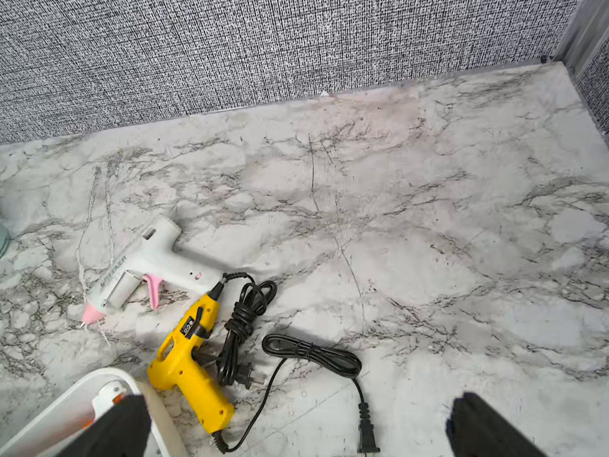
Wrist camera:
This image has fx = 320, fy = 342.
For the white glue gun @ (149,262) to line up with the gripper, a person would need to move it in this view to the right.
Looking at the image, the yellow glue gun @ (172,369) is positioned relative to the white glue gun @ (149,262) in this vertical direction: down.
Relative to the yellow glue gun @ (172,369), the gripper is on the right.
